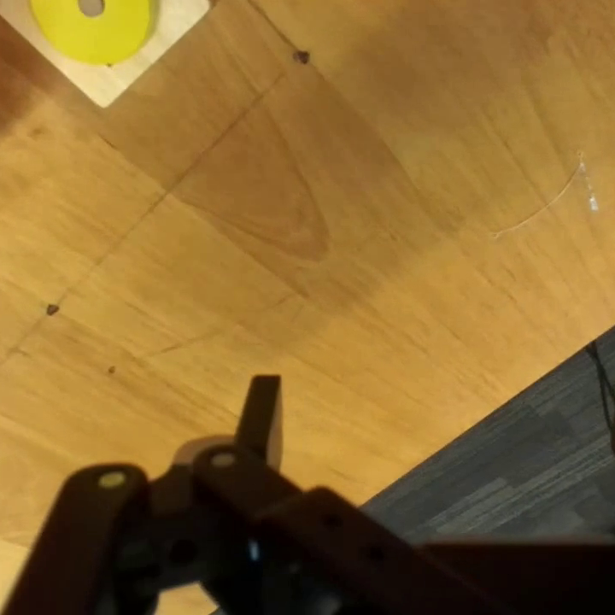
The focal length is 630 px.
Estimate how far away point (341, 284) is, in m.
0.301
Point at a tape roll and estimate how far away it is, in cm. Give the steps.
Location: (100, 37)
Edge pixels: (42, 32), (149, 32)
Apparent size = 149 − 42 = 107 px
Real size ≈ 3.2 cm
Depth = focal length × real size ÷ apparent size = 630 × 3.2 ÷ 107 = 18.8 cm
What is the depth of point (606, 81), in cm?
26.3
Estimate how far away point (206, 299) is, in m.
0.292
